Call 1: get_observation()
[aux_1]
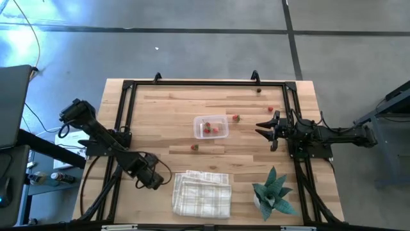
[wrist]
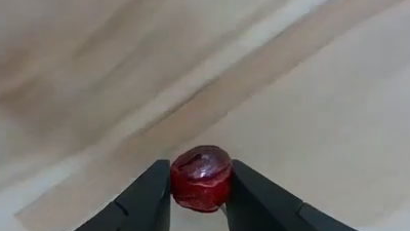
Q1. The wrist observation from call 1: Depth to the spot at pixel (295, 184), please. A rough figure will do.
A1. 5 inches or so.

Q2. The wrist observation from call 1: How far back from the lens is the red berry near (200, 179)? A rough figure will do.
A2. Close to 4 inches.

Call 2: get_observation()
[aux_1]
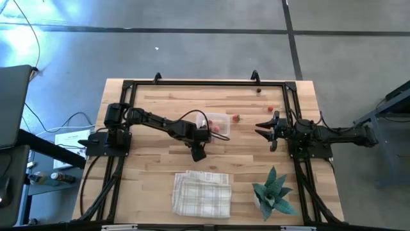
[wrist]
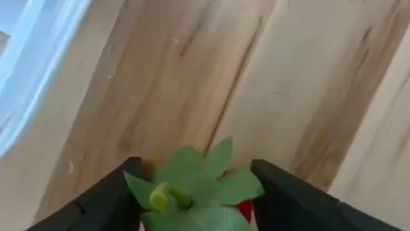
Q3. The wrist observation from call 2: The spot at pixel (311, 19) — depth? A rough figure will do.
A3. It's about 4 inches away.

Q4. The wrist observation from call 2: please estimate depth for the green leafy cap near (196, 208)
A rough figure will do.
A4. About 3 inches.

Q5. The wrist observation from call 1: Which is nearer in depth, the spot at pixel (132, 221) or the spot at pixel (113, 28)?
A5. The spot at pixel (132, 221) is in front.

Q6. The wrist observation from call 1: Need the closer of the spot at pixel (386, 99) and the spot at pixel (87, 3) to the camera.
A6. The spot at pixel (87, 3) is closest.

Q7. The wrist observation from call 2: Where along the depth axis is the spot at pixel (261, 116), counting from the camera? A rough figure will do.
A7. 4 inches, roughly.

